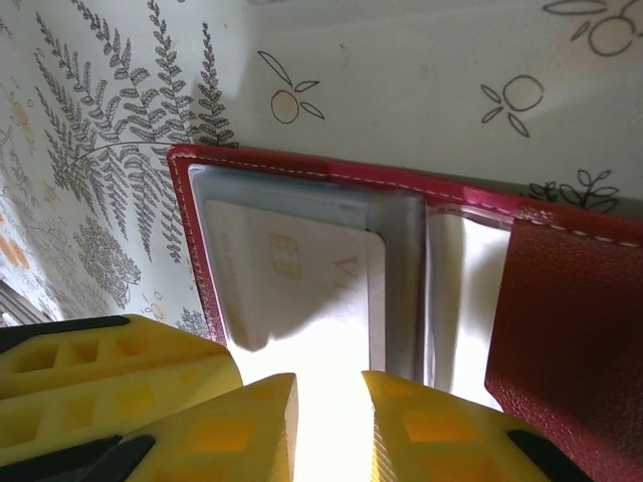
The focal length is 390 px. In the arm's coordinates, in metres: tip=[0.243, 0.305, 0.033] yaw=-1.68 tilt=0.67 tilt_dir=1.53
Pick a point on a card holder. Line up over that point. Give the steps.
Card holder: at (564, 371)
Going straight down, the gripper lands at: (352, 365)
Offset right in the image ≈ 0.042 m
Offset up in the image ≈ 0.020 m
Image right, in the arm's axes = (cos(yaw), sin(yaw)) = (cos(-1.68), sin(-1.68)) = (-0.109, -0.994)
Image up, in the arm's axes = (-sin(yaw), cos(yaw)) = (0.994, -0.109)
Move = offset right · image right + offset up · image up = 0.042 · (-0.109, -0.994) + 0.020 · (0.994, -0.109) = (0.015, -0.044) m
Goal = tip + move = (0.243, 0.305) + (0.015, -0.044) = (0.258, 0.261) m
Distance to move = √(0.015² + (-0.044)²) = 0.046 m
Lined up before moving (within 0.02 m)? 0.046 ≥ 0.02, so no
